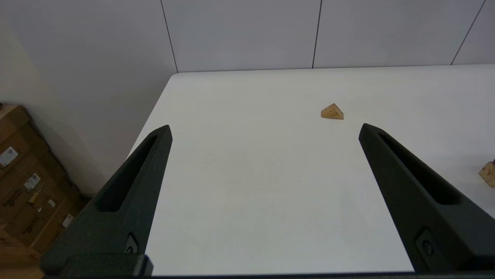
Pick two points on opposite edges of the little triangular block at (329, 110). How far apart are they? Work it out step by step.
True size ≈ 4.2 cm
Edges: (322, 110), (342, 111)
Apparent size = sqrt((342 - 322)^2 + (111 - 110)^2) = 20 px
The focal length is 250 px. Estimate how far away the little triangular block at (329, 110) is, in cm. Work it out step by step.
Distance = focal length * true size / apparent size = 250 * 4.2 / 20 = 52.5 cm
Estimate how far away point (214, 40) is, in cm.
66.8
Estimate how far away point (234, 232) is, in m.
0.346
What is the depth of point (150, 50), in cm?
68.9
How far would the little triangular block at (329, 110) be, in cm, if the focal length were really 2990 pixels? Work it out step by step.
Distance = focal length * true size / apparent size = 2990 * 4.2 / 20 = 627.9 cm
